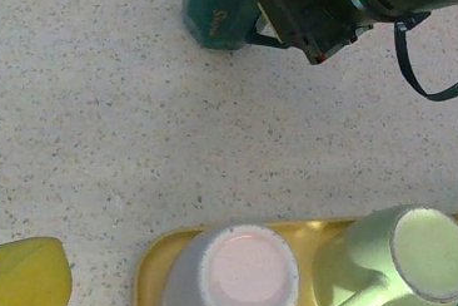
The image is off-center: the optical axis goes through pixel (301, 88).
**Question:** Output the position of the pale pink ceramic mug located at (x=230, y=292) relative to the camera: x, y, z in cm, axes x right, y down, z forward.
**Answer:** (-3.5, 10.0, 23.8)

